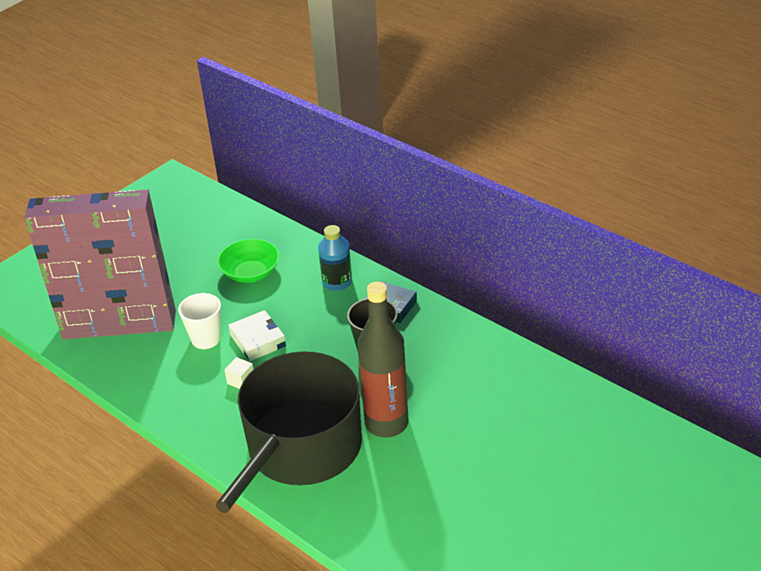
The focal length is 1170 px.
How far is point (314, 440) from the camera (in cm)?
184.0
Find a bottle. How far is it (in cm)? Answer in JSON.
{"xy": [334, 259], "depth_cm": 222.8}
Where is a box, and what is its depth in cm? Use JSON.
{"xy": [102, 263], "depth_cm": 210.0}
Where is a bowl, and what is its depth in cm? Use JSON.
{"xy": [248, 260], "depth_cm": 235.7}
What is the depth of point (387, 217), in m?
2.448
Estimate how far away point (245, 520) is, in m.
2.728
